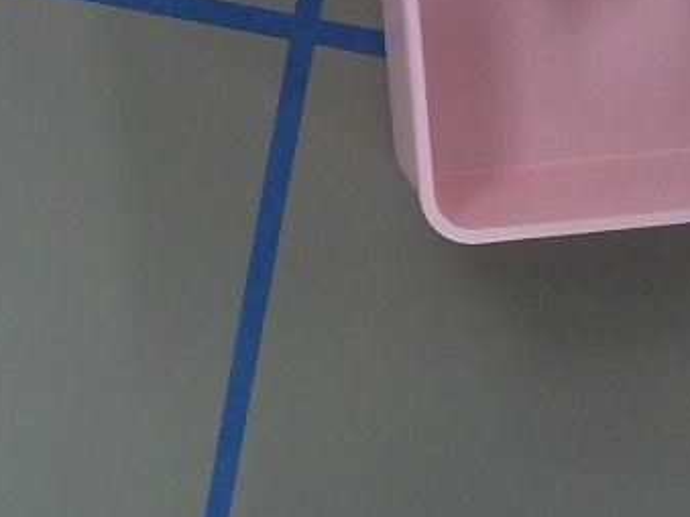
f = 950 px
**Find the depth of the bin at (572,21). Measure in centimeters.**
37.0 cm

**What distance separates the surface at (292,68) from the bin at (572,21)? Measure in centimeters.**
10.8 cm

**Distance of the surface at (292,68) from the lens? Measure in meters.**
0.364 m

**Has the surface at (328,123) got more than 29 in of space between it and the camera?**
no

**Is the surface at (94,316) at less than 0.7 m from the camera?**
yes

